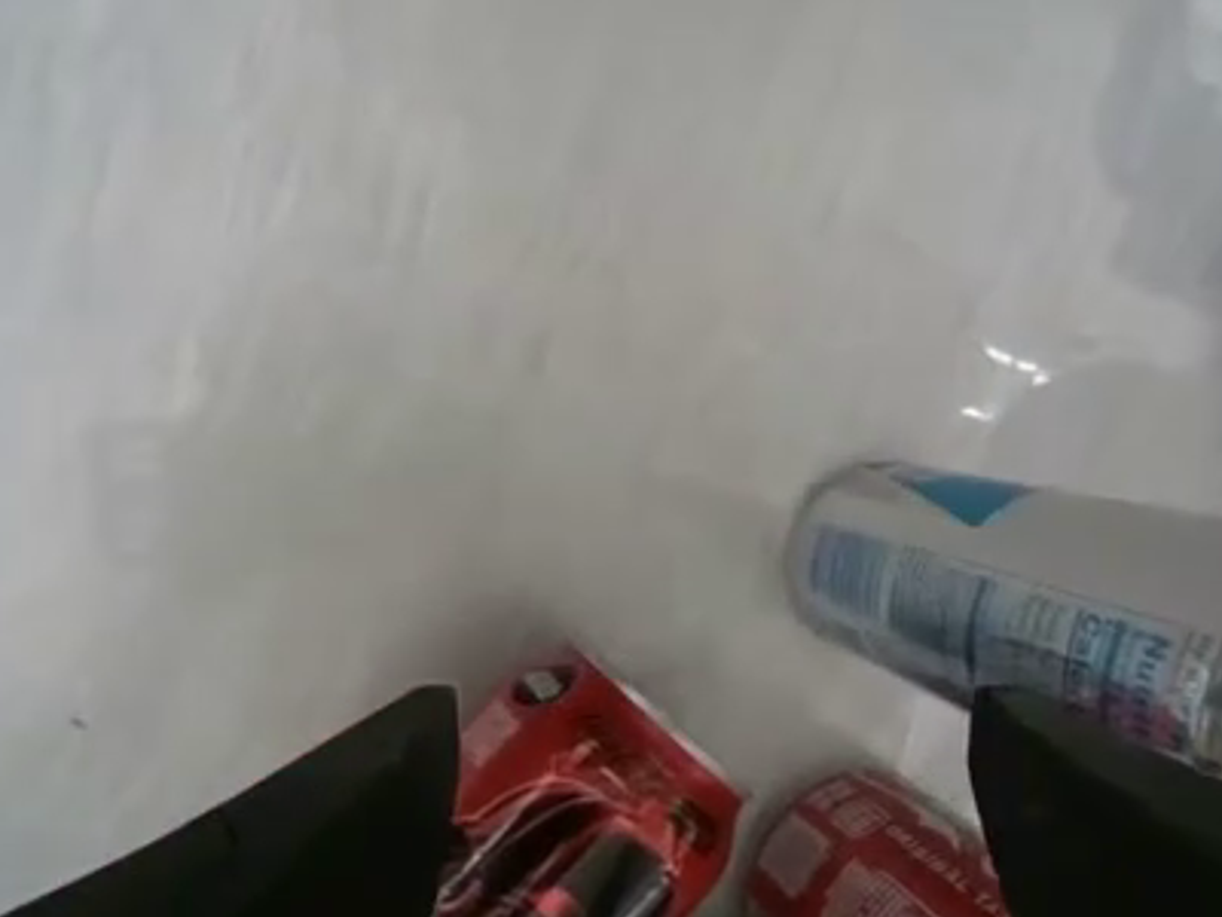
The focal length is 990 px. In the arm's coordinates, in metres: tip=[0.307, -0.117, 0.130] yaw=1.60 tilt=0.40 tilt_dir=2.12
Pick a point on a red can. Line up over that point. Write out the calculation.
Red can: at (875, 894)
Spot straight below the gripper: (467, 550)
Offset right in the picture ≈ 0.084 m
Offset up in the picture ≈ -0.078 m
Picture right, in the arm's axes = (cos(yaw), sin(yaw)) = (cos(1.60), sin(1.60)) = (-0.029, 1.000)
Picture up, in the arm's axes = (-sin(yaw), cos(yaw)) = (-1.000, -0.029)
Move = offset right * picture right + offset up * picture up = 0.084 * (-0.029, 1.000) + (-0.078) * (-1.000, -0.029) = (0.076, 0.086) m
New position = tip + move = (0.307, -0.117) + (0.076, 0.086) = (0.383, -0.031) m
Distance to move = sqrt(0.076^2 + 0.086^2) = 0.115 m
Lined up before the move (within 0.02 m)? 0.115 >= 0.02, so no
